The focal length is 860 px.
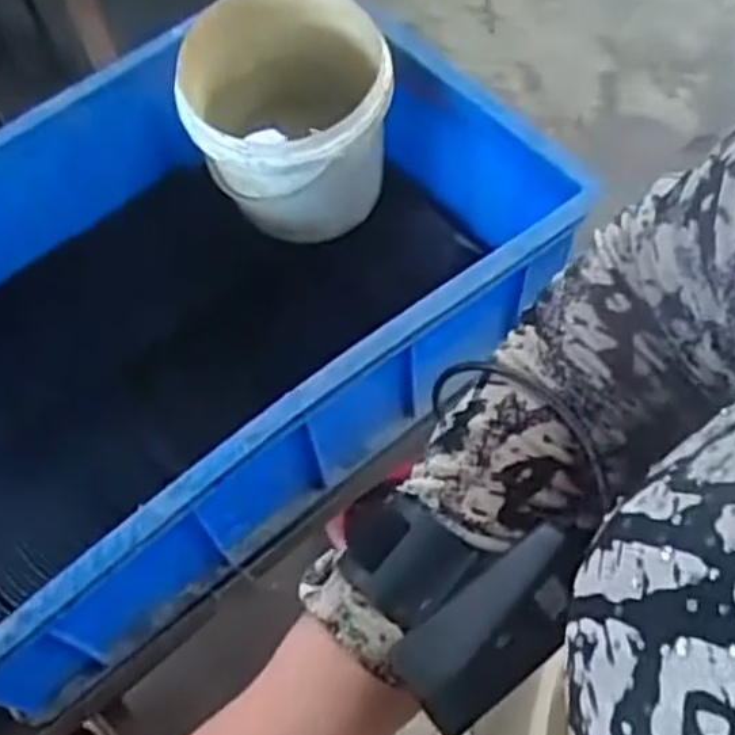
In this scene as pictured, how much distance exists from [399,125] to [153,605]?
431mm

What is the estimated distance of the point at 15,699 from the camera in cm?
55.5

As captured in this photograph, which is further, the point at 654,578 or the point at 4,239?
the point at 4,239

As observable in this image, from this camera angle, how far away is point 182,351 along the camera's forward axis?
0.76 metres

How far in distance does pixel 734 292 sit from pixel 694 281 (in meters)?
0.02

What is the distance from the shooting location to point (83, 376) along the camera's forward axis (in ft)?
2.30

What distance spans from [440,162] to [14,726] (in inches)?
21.28

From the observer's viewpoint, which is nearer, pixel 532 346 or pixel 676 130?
pixel 532 346

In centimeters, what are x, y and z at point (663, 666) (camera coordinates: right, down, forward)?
(6.2, 6.3, 18.1)

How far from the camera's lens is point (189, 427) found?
28.79 inches

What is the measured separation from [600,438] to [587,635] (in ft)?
0.35

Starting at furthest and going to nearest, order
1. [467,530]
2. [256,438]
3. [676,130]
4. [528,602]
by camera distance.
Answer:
[676,130] > [256,438] > [467,530] > [528,602]

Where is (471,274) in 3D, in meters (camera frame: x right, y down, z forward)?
(0.069, -0.061, 0.566)

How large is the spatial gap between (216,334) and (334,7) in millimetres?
295

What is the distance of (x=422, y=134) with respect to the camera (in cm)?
72.8

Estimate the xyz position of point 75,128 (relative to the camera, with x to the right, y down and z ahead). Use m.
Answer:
(-0.229, -0.188, 0.669)

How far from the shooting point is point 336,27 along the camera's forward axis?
2.251ft

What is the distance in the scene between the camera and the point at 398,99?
2.331ft

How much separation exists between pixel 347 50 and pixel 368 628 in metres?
0.54

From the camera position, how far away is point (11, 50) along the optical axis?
67.52 inches

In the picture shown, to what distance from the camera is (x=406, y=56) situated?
0.68 metres

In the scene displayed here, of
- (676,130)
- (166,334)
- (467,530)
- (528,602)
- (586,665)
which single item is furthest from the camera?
(676,130)

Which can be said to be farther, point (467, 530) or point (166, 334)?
point (166, 334)
